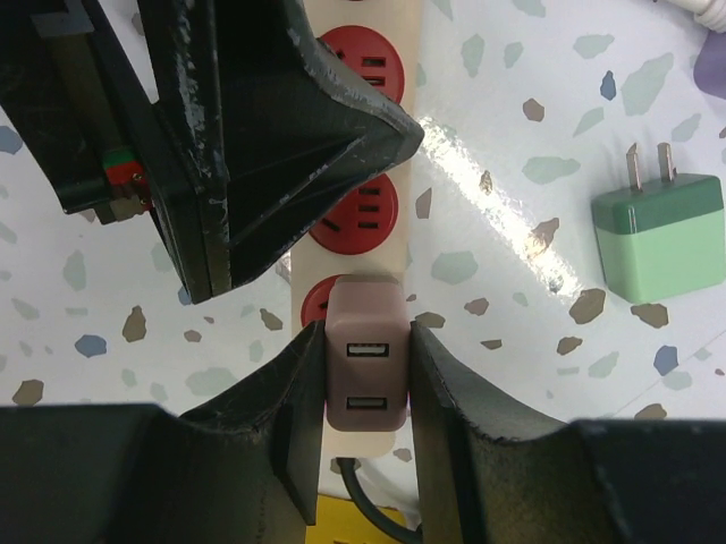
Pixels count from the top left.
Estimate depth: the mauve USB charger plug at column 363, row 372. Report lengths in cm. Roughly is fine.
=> about 13 cm
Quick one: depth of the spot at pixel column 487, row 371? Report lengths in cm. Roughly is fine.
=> about 22 cm
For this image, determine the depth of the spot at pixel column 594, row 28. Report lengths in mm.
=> about 178 mm
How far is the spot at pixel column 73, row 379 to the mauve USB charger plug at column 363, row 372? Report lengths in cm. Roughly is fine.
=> about 17 cm
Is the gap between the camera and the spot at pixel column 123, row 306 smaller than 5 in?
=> no
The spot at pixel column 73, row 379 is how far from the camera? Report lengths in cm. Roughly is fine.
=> about 22 cm
